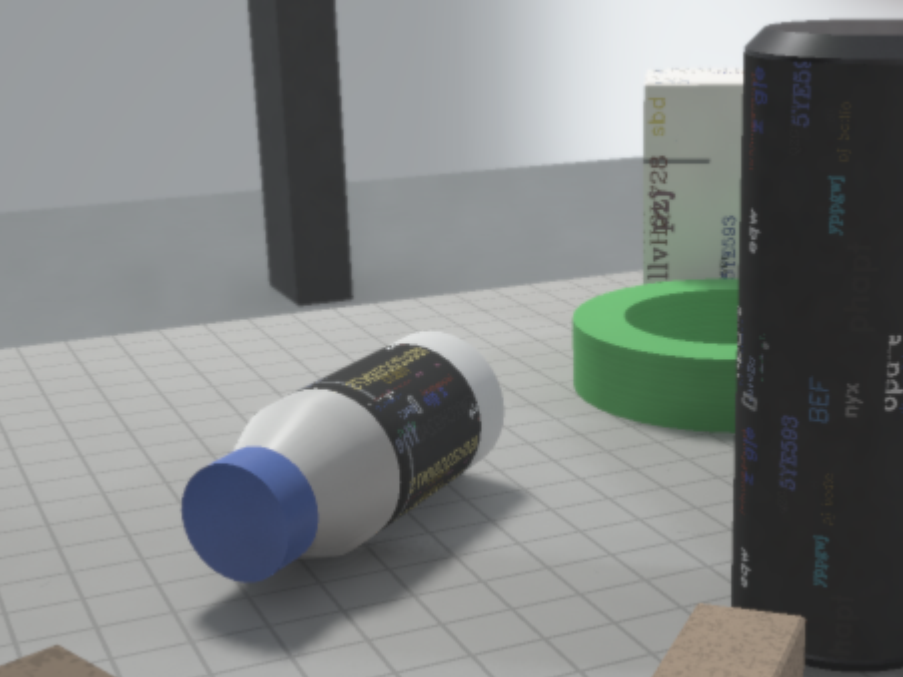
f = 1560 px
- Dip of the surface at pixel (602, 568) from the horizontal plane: 0°
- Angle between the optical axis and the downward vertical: 75°
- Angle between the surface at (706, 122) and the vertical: 0°
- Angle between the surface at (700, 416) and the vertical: 0°
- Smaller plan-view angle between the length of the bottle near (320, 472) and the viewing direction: 28°
